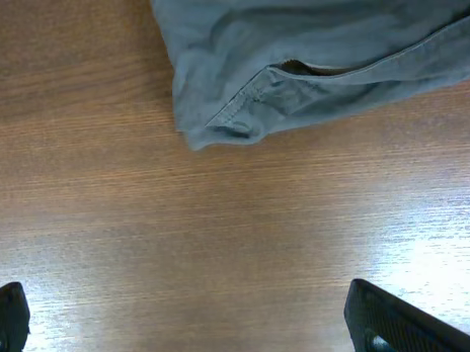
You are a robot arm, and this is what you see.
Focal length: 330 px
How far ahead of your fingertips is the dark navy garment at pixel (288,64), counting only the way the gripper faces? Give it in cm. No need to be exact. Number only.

14

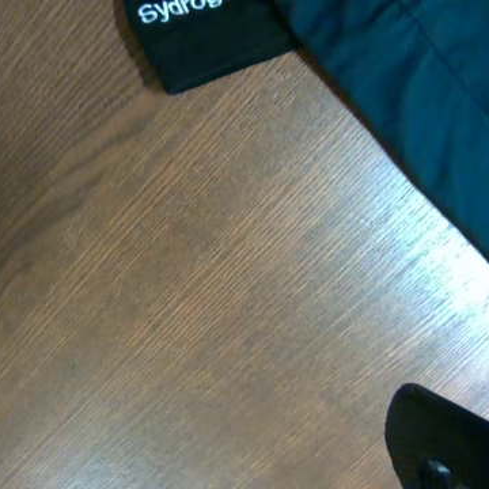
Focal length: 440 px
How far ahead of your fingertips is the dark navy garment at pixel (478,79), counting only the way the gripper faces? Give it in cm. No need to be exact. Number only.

16

